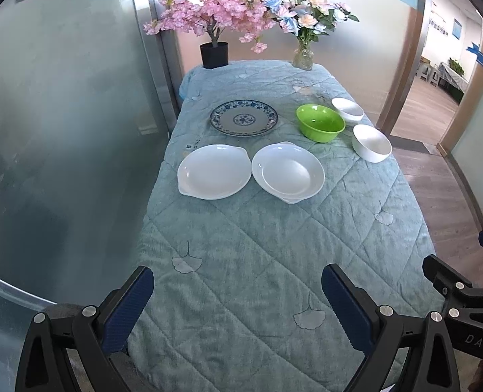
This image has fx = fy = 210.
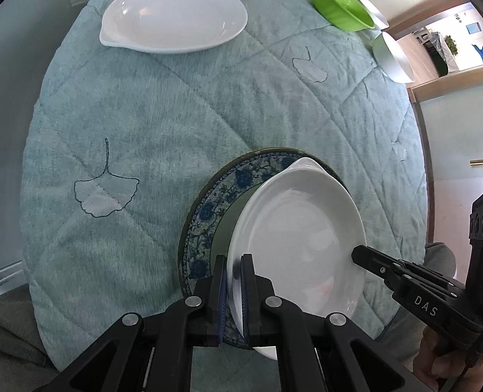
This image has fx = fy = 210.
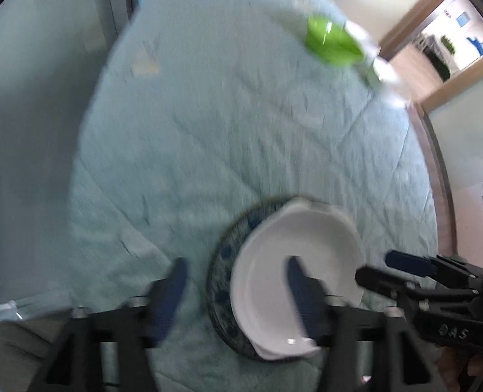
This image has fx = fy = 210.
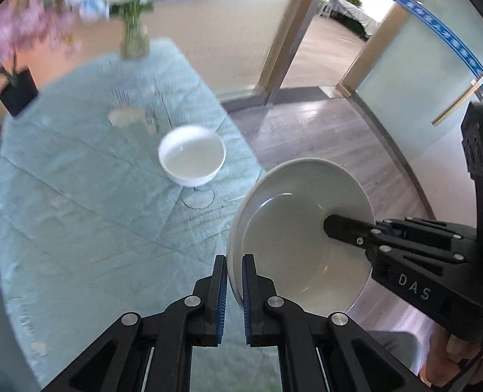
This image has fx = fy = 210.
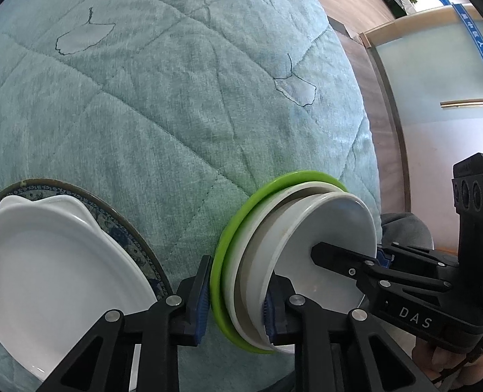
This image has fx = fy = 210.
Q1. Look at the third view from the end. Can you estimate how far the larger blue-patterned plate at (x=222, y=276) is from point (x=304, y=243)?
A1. The distance is about 9.9 centimetres.

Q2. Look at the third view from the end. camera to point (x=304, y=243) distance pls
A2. Somewhere near 22.7 centimetres.

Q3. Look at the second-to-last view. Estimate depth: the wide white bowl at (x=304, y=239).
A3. Looks like 15.4 centimetres.

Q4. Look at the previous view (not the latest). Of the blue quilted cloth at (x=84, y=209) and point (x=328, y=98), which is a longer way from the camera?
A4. Farther: point (x=328, y=98)

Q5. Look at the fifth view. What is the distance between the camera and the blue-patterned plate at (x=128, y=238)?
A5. I'd estimate 11.8 centimetres.

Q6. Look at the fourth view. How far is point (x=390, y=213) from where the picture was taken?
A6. Roughly 115.3 centimetres.

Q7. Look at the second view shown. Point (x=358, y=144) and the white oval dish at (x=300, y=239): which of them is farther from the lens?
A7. It's point (x=358, y=144).

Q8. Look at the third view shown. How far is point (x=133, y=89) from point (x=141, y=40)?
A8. Approximately 13.4 centimetres.

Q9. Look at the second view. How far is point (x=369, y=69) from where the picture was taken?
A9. I'd estimate 27.8 centimetres.

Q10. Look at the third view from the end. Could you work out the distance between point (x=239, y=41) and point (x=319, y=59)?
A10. Around 16.5 centimetres, point to point.

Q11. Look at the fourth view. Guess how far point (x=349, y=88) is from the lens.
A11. It's roughly 163.0 centimetres from the lens.

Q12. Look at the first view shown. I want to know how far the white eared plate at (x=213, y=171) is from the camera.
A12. Looks like 44.7 centimetres.

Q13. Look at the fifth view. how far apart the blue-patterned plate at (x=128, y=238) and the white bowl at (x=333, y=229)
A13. Around 14.6 centimetres.

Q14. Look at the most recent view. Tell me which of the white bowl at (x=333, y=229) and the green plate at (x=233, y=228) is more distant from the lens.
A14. The white bowl lies farther out.

